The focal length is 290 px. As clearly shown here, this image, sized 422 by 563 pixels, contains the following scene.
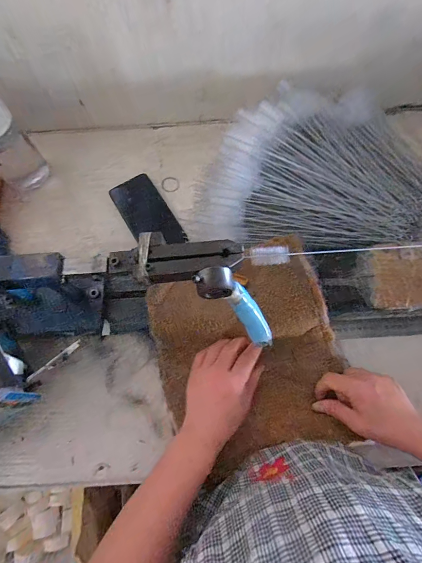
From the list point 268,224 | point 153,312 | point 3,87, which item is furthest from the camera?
point 3,87

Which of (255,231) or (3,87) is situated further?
(3,87)

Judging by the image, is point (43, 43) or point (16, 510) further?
point (16, 510)

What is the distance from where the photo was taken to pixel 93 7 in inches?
16.46

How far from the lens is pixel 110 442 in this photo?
39.9 centimetres

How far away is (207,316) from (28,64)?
19.68 inches

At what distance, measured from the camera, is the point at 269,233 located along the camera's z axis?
1.415ft

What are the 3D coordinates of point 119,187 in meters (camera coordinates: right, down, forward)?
(-0.162, -0.166, 0.512)

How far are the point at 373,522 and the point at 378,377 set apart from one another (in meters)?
0.182

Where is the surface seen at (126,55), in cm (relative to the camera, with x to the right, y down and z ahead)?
(-13.7, -36.6, 46.6)

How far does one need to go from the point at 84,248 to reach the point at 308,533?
47.8 centimetres

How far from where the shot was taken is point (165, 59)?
0.465 metres

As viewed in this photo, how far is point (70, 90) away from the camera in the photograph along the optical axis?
0.507 meters

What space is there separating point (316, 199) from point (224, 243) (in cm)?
21.8

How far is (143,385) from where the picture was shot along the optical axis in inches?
16.55

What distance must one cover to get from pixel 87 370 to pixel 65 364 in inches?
1.25

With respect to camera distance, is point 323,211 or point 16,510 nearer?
point 323,211

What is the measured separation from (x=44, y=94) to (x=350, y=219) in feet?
1.854

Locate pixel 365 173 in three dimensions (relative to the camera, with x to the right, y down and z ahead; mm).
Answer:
(256, -179, 477)

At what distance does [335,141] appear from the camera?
18.97 inches

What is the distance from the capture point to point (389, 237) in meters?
0.436

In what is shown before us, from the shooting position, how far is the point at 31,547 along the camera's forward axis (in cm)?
58.0

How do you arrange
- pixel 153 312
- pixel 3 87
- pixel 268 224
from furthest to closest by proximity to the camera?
1. pixel 3 87
2. pixel 268 224
3. pixel 153 312
